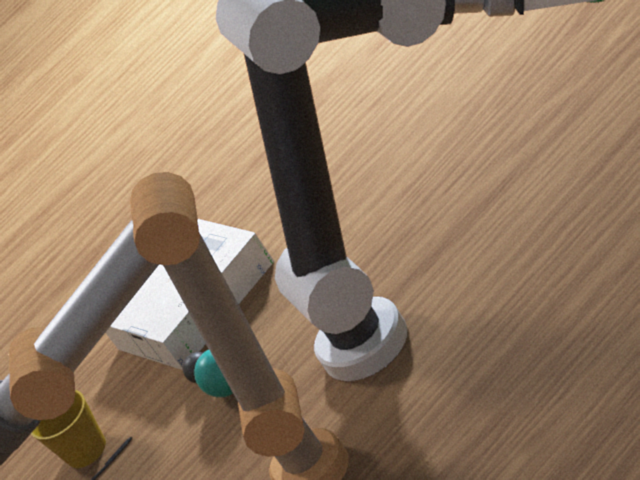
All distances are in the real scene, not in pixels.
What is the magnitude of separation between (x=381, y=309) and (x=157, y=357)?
0.369 m

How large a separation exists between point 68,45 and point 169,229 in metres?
1.458

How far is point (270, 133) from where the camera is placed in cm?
279.6

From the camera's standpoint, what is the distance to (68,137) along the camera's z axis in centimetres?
375.7

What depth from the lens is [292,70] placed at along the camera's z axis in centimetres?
273.3

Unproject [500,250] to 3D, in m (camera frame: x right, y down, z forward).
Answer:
(0.236, 0.014, 3.018)

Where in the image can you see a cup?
(73, 434)

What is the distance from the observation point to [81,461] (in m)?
3.102

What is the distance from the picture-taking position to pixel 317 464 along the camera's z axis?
9.295 ft

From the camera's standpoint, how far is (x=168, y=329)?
3.141 meters

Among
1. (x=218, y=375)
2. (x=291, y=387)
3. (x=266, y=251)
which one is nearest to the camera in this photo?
(x=291, y=387)

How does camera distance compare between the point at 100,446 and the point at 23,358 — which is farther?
the point at 100,446

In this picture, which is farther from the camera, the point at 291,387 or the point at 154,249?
the point at 291,387

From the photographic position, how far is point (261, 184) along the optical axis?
133.57 inches

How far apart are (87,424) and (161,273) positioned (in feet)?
0.894

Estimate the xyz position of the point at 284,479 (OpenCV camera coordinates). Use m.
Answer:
(-0.044, 0.295, 2.843)

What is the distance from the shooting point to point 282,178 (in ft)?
9.267

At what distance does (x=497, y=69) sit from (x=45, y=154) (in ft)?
2.736
